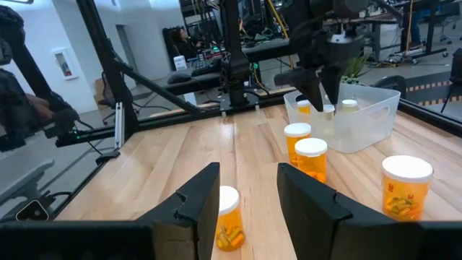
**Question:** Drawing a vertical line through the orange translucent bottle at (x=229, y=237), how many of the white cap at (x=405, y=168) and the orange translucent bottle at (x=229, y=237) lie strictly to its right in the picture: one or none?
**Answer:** One.

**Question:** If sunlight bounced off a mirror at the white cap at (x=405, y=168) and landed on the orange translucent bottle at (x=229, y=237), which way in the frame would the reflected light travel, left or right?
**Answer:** Left.

